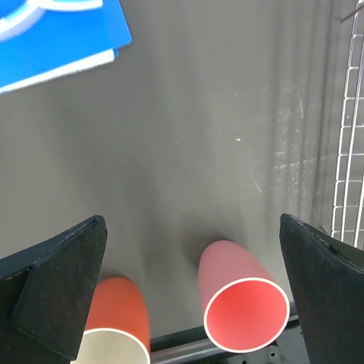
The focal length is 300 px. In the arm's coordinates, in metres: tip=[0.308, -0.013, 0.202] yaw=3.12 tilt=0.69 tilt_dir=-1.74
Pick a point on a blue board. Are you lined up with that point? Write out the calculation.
Blue board: at (33, 53)
Spot straight below the gripper: (173, 169)
Offset right in the picture ≈ -0.132 m
Offset up in the picture ≈ 0.117 m
Picture right, in the arm's axes = (cos(yaw), sin(yaw)) = (cos(3.12), sin(3.12)) = (-1.000, 0.022)
Picture up, in the arm's axes = (-sin(yaw), cos(yaw)) = (-0.022, -1.000)
Move = offset right × picture right + offset up × picture up = -0.132 × (-1.000, 0.022) + 0.117 × (-0.022, -1.000) = (0.129, -0.120) m
New position = tip + move = (0.308, -0.013) + (0.129, -0.120) = (0.437, -0.133) m
Length of the move = √(0.129² + (-0.120)²) = 0.176 m
Lined up (within 0.02 m)? 0.176 ≥ 0.02, so no
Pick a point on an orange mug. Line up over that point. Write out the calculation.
Orange mug: at (118, 330)
Spot straight below the gripper: (173, 169)
Offset right in the picture ≈ -0.055 m
Offset up in the picture ≈ -0.124 m
Picture right, in the arm's axes = (cos(yaw), sin(yaw)) = (cos(3.12), sin(3.12)) = (-1.000, 0.022)
Picture up, in the arm's axes = (-sin(yaw), cos(yaw)) = (-0.022, -1.000)
Move = offset right × picture right + offset up × picture up = -0.055 × (-1.000, 0.022) + (-0.124) × (-0.022, -1.000) = (0.058, 0.123) m
New position = tip + move = (0.308, -0.013) + (0.058, 0.123) = (0.366, 0.110) m
Length of the move = √(0.058² + 0.123²) = 0.136 m
Lined up to begin with (within 0.02 m)? 0.136 ≥ 0.02, so no
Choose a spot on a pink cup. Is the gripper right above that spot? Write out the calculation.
Pink cup: at (242, 304)
Spot straight below the gripper: (173, 169)
Offset right in the picture ≈ 0.067 m
Offset up in the picture ≈ -0.139 m
Picture right, in the arm's axes = (cos(yaw), sin(yaw)) = (cos(3.12), sin(3.12)) = (-1.000, 0.022)
Picture up, in the arm's axes = (-sin(yaw), cos(yaw)) = (-0.022, -1.000)
Move = offset right × picture right + offset up × picture up = 0.067 × (-1.000, 0.022) + (-0.139) × (-0.022, -1.000) = (-0.064, 0.140) m
New position = tip + move = (0.308, -0.013) + (-0.064, 0.140) = (0.244, 0.127) m
Length of the move = √((-0.064)² + 0.140²) = 0.154 m
Lined up (within 0.02 m)? 0.154 ≥ 0.02, so no
